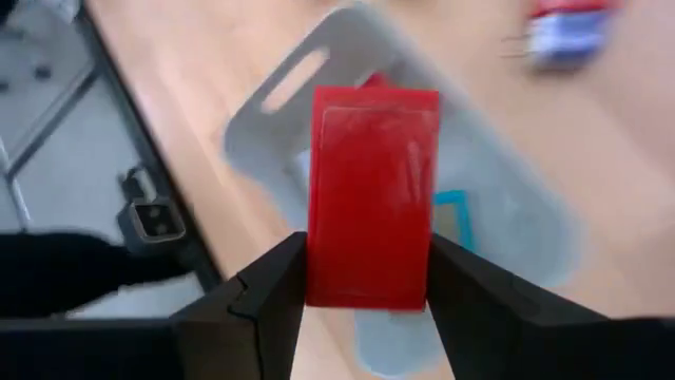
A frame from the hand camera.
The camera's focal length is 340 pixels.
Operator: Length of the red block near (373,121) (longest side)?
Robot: 5.9 cm
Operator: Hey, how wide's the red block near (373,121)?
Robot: 3.2 cm
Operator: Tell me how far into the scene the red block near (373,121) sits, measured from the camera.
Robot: 8.8 cm
